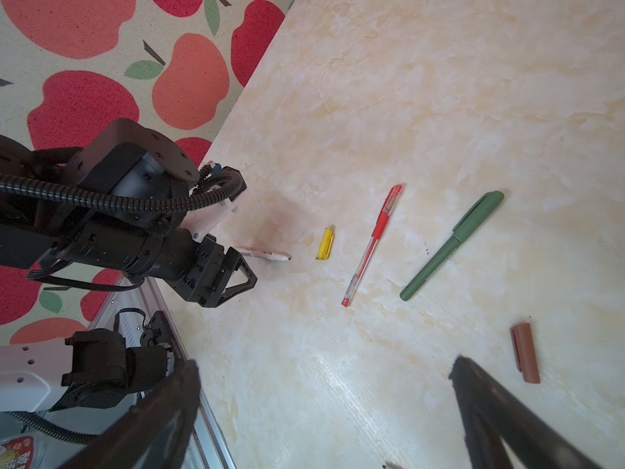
To be level with the green pen at (482, 209), the gripper must still advance seven inches.
Relative to the end effector, the red pen at (386, 212) falls on the right.
Relative to my fingers, the green pen at (482, 209) is on my right.
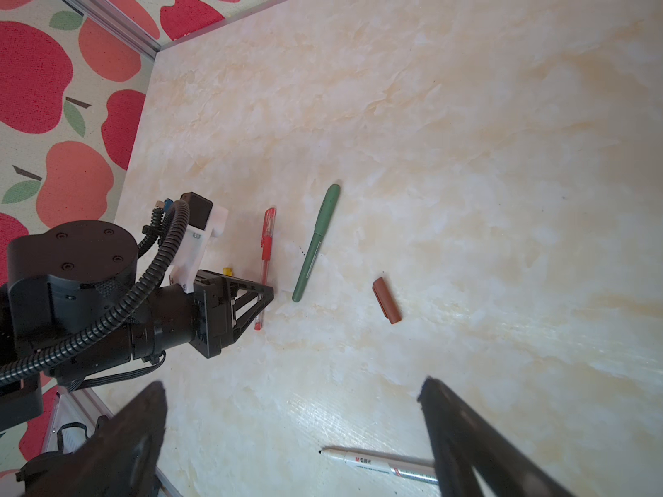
To be level with the white-barrelled pen, the gripper must still advance three inches.
Relative to the end effector, the white-barrelled pen falls on the right.
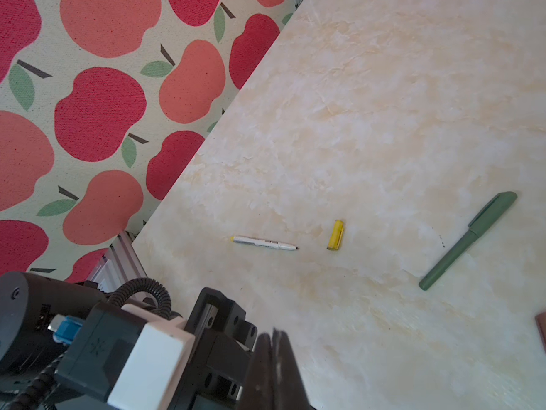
To be level with the dark green pen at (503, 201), the gripper must still advance eight inches.
Relative to the end effector, the dark green pen falls on the right.
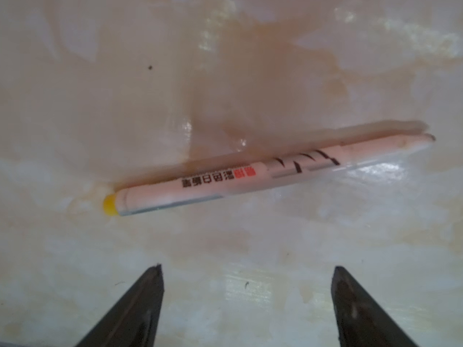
To be level with the yellow cap, the gripper must still advance one inch.
Relative to the end effector, the yellow cap falls on the left.
